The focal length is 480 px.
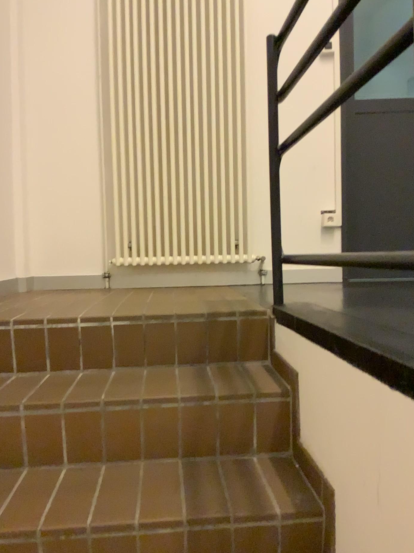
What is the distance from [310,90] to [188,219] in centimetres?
104

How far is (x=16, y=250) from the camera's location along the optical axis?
8.04ft

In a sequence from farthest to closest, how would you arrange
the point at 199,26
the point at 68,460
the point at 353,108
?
1. the point at 353,108
2. the point at 199,26
3. the point at 68,460

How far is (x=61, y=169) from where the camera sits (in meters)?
2.75

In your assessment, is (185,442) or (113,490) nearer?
(113,490)

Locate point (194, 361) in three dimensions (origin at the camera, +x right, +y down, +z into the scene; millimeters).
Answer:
(-40, 284, 1613)

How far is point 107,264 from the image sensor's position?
277cm

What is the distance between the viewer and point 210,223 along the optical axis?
271 cm

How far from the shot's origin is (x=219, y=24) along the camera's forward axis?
2.60m

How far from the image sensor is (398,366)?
0.77 meters

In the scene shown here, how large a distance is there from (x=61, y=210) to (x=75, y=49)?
916mm

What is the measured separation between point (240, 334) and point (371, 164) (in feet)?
5.43

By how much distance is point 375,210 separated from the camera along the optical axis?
277 cm

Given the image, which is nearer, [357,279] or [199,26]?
[357,279]

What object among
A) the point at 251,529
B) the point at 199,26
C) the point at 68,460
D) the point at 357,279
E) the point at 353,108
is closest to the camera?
the point at 251,529

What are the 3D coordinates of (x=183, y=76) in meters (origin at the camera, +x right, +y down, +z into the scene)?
(-0.13, -1.10, 2.61)

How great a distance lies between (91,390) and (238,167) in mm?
1686

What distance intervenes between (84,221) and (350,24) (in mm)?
1905

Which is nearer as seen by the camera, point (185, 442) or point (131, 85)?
point (185, 442)

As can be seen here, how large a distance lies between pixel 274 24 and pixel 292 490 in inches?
94.9

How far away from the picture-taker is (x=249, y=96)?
104 inches

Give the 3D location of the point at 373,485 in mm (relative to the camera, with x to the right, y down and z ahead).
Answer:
(291, 365, 846)

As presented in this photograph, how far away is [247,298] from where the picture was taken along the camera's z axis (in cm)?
196
